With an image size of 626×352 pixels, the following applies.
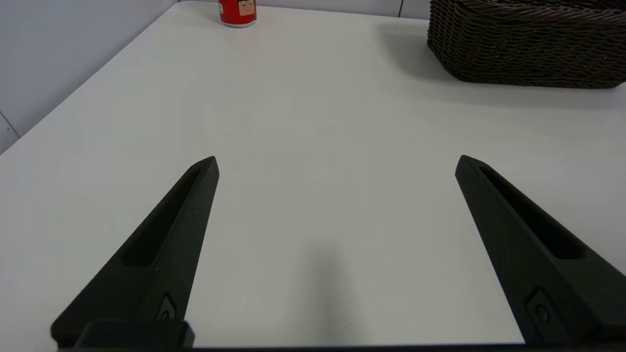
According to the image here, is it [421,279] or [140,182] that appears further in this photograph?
[140,182]

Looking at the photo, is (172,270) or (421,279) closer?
(172,270)

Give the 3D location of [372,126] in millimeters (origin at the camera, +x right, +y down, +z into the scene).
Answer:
(54, -53, 312)

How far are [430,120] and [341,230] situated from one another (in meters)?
0.177

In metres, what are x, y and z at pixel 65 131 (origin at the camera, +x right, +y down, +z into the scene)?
(-0.222, -0.043, 0.275)

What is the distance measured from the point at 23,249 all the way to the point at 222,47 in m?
0.325

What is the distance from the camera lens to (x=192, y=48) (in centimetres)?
41.7

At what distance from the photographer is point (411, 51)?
1.505 feet

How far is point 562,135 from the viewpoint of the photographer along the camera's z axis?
1.064 feet

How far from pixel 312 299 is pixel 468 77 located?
34.3 cm

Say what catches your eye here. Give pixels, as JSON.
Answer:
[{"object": "red can", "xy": [236, 11]}]

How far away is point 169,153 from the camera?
0.264 meters

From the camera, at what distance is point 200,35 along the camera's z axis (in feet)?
1.474

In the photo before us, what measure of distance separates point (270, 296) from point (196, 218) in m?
0.103

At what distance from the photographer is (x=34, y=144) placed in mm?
261

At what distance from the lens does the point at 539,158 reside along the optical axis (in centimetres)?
29.4

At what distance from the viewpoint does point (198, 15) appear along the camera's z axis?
50.9 centimetres

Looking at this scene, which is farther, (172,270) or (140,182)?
(140,182)
